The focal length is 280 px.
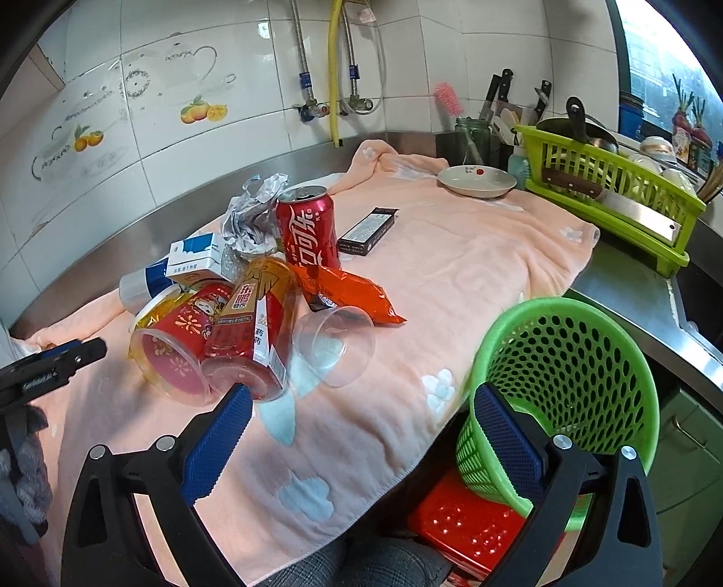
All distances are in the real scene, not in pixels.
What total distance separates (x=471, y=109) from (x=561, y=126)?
17.38 inches

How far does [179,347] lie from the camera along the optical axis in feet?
0.586

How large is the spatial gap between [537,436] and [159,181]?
0.615m

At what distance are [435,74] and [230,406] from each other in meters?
0.808

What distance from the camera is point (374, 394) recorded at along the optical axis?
21.8 centimetres

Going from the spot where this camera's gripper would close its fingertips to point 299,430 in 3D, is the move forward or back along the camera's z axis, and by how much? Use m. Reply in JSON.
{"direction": "forward", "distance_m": 0.072}

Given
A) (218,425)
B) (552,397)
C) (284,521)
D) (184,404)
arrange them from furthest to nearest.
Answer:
(552,397) > (184,404) > (284,521) > (218,425)

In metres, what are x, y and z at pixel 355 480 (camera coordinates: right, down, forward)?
(-0.004, 0.126, 0.175)

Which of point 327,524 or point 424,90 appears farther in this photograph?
point 424,90

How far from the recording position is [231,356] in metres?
0.181

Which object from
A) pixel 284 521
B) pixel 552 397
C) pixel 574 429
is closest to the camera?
pixel 284 521

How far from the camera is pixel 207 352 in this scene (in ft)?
0.608

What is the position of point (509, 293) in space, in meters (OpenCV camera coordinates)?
(0.175, -0.017, 0.294)

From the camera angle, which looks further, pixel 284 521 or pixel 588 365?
pixel 588 365

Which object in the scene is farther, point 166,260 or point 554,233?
point 554,233

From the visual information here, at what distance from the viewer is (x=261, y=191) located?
258 millimetres

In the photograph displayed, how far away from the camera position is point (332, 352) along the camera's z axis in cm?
25.6

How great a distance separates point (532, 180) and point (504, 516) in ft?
2.036

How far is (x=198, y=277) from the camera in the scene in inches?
9.96

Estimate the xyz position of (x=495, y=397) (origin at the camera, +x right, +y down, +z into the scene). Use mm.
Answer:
(50, 34, 92)

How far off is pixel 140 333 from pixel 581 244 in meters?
0.574

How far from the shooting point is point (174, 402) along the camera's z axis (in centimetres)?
22.1

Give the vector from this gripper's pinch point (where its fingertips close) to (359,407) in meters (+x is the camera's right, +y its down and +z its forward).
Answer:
(-0.002, 0.043, 0.080)

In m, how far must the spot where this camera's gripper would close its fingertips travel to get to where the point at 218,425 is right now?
0.070

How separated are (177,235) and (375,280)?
408 mm

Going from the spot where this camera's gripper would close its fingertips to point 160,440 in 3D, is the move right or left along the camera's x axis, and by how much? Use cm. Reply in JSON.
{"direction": "left", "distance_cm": 6.4}

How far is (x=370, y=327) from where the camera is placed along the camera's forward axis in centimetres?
25.3
